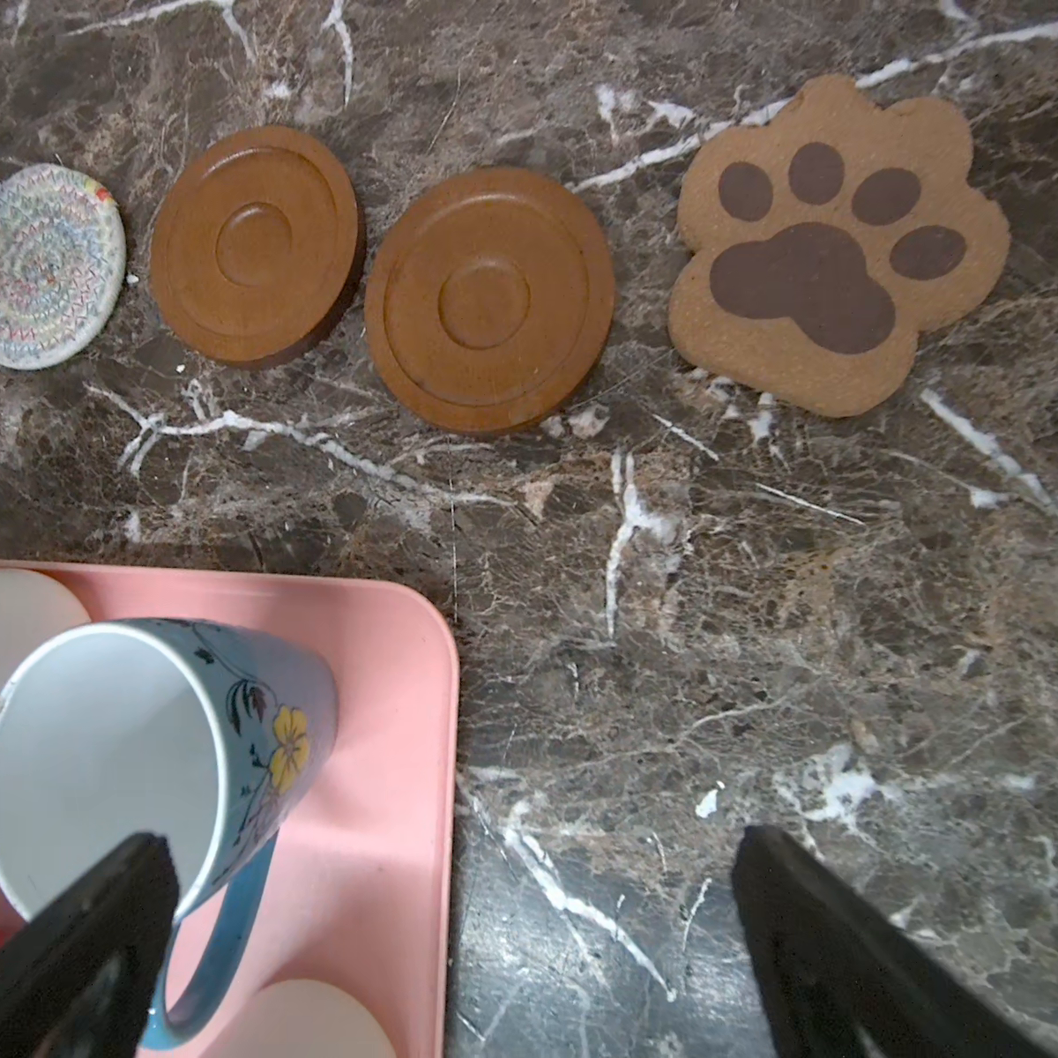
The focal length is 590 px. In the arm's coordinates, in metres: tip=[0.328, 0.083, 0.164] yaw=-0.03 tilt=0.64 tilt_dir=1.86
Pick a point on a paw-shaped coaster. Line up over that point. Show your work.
Paw-shaped coaster: at (837, 257)
Where the gripper would land: (535, 708)
Offset right in the picture ~ 0.121 m
Offset up in the picture ~ 0.164 m
Picture right, in the arm's axes = (cos(yaw), sin(yaw)) = (cos(-0.03), sin(-0.03)) = (1.000, -0.030)
Picture up, in the arm's axes = (-sin(yaw), cos(yaw)) = (0.030, 1.000)
Move = offset right * picture right + offset up * picture up = 0.121 * (1.000, -0.030) + 0.164 * (0.030, 1.000) = (0.126, 0.160) m
Goal = tip + move = (0.328, 0.083) + (0.126, 0.160) = (0.454, 0.243) m
Length of the move = sqrt(0.126**2 + 0.160**2) = 0.204 m
Lined up to begin with (within 0.02 m)? 0.204 >= 0.02, so no
